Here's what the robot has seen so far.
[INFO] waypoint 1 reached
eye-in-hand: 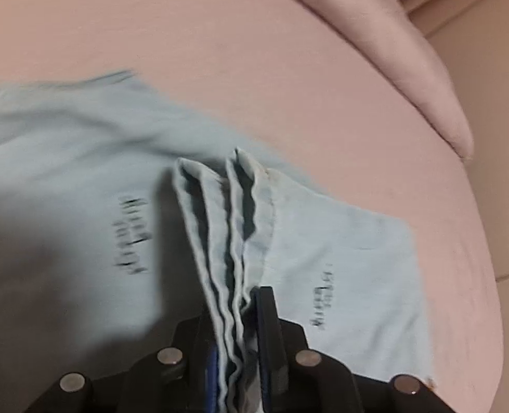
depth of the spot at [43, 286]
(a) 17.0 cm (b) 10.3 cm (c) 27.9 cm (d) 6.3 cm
b
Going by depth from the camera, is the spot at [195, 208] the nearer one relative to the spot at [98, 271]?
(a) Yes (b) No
b
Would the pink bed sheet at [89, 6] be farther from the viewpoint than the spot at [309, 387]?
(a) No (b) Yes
b
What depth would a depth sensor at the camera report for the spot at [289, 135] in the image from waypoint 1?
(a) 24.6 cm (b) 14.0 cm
a
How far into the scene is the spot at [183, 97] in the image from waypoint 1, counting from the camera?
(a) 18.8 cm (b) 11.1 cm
a
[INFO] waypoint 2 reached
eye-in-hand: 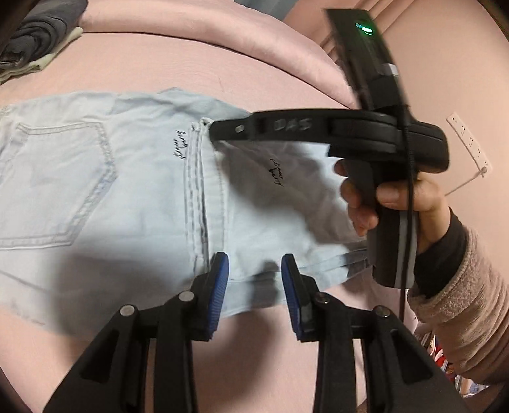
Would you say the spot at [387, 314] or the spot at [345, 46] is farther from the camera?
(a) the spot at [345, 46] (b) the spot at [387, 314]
a
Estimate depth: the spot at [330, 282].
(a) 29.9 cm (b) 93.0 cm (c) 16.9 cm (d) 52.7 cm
c
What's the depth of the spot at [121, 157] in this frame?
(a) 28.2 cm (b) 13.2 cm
b
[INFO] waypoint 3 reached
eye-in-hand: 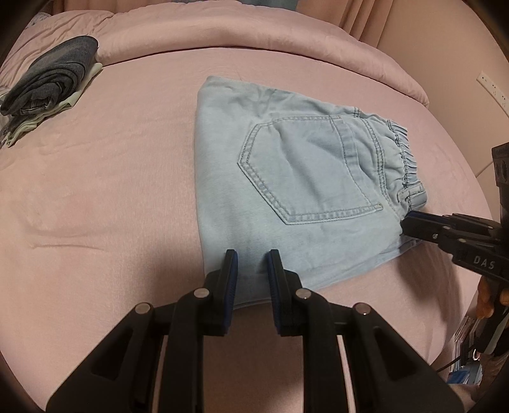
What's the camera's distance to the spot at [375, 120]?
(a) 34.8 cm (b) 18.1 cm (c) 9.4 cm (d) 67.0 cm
b
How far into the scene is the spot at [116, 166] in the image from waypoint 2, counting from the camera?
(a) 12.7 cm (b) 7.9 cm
a
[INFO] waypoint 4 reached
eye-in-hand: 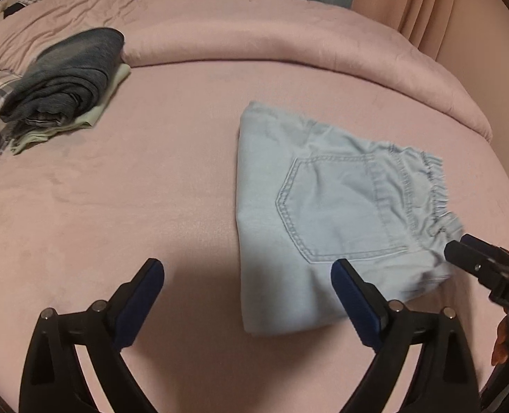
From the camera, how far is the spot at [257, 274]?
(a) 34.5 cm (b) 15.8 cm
b
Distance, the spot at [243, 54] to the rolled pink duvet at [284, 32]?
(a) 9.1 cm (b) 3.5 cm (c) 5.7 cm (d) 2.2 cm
a
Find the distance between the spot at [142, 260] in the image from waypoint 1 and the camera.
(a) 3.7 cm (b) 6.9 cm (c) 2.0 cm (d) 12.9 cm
d
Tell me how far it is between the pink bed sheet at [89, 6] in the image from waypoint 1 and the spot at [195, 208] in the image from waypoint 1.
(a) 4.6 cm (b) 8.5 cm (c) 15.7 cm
c
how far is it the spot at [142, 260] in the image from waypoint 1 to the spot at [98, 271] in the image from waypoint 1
2.0 cm
